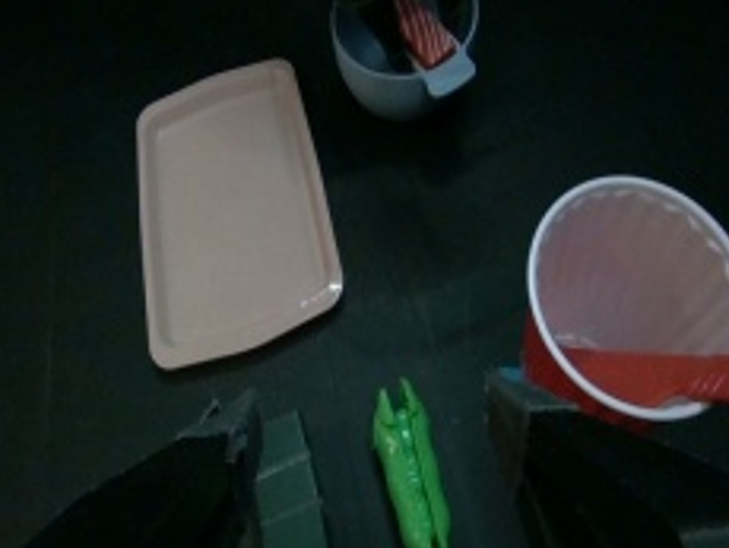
Which is nearer in depth, the green pea pod at (413, 479) or the sushi at (419, 17)?

the green pea pod

What would the pink tray at (236, 207) measure tip to tip?

22.8 centimeters

How far back from the lens is the dark green block at (293, 524)?

28.3 centimeters

What depth would a depth sensor at the camera report for the red cup at (641, 296)?

28.2 centimeters

How far is the pink tray at (236, 207) from where the picture was taken?

42.1 centimeters

Estimate the pink tray at (236, 207)'s real width, not how big it looks in the image.

15.3 centimeters

